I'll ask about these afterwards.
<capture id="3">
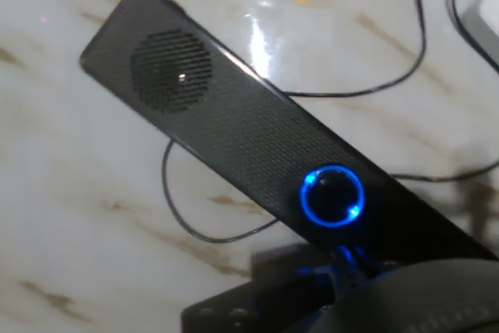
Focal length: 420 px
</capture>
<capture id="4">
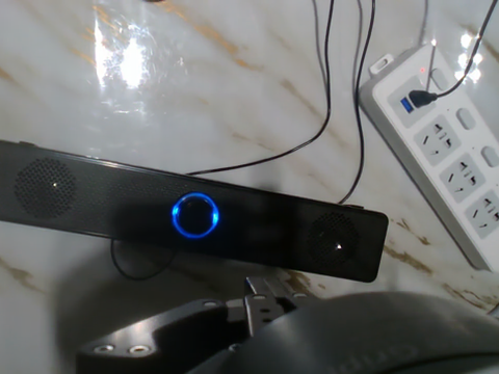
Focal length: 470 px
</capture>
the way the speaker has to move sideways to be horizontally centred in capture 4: right.
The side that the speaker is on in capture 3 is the left.
